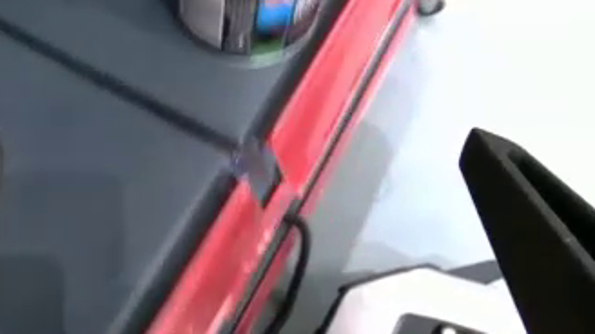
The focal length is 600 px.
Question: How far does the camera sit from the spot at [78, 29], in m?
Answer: 0.263 m.

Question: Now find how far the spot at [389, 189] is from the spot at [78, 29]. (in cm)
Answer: Somewhere around 104.4 cm.

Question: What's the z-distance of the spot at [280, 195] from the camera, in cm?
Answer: Close to 27.8 cm.

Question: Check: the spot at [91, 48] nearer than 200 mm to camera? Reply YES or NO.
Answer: NO.

